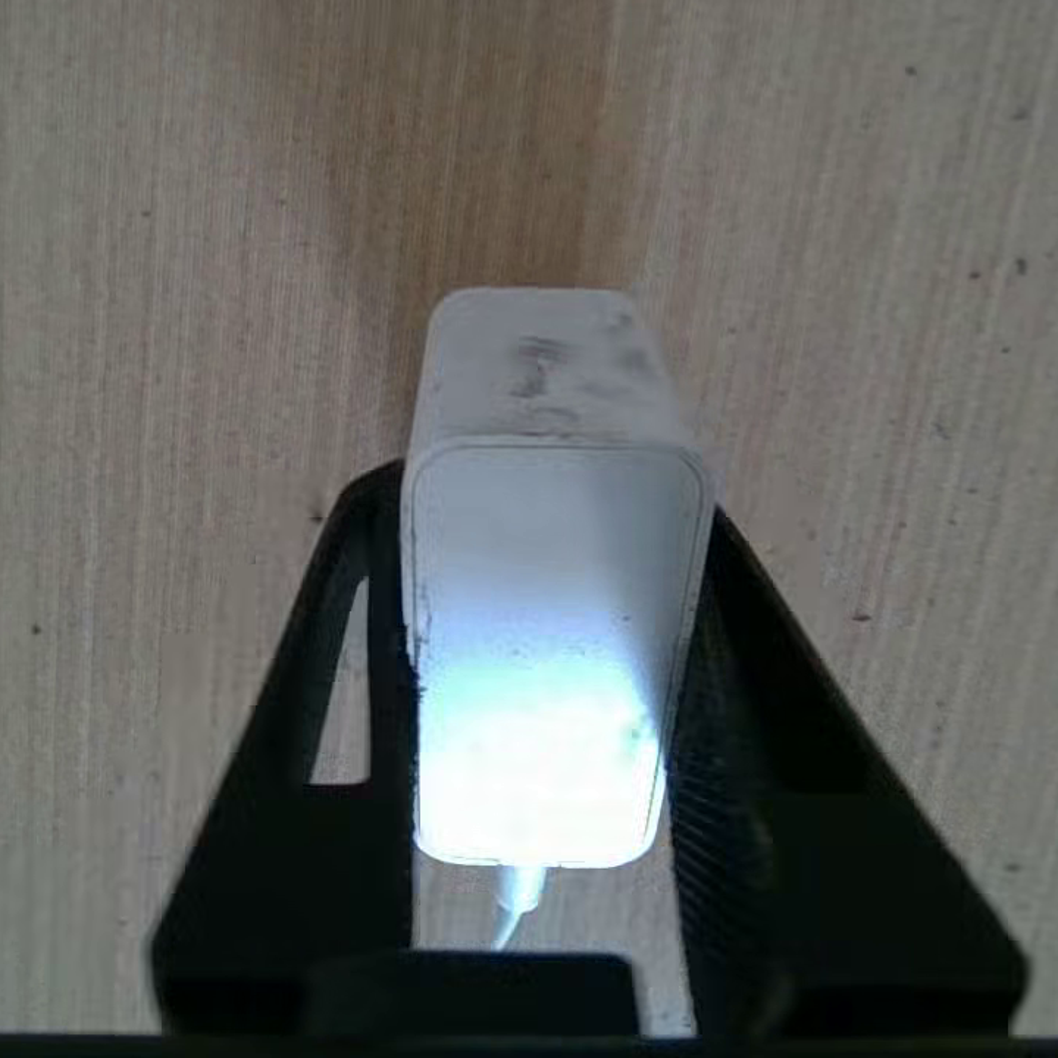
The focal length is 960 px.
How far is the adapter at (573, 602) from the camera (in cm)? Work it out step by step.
Actual size: about 3.0 cm
Edge pixels: (403, 602), (697, 602)
Apparent size = 697 - 403 = 294 px
Depth = focal length * actual size / apparent size = 960 * 3.0 / 294 = 9.8 cm
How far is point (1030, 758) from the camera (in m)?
0.167
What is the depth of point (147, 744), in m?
0.171
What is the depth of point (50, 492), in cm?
16.3
